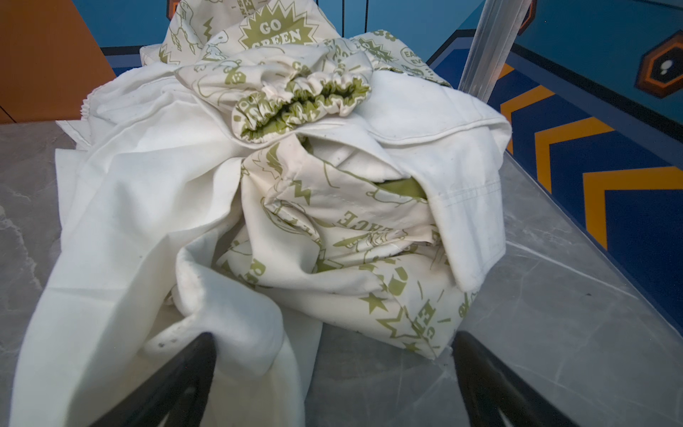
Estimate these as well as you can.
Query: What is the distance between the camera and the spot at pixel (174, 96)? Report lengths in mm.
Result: 173
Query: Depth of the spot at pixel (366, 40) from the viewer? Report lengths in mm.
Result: 297
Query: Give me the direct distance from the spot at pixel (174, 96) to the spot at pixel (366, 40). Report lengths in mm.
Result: 233
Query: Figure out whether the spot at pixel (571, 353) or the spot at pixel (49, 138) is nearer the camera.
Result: spot at pixel (571, 353)
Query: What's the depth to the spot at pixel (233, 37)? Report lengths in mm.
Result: 253
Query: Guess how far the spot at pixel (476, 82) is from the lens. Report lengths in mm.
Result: 413
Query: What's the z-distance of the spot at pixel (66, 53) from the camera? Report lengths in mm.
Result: 349
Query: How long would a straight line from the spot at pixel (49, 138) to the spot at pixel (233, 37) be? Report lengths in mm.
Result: 314
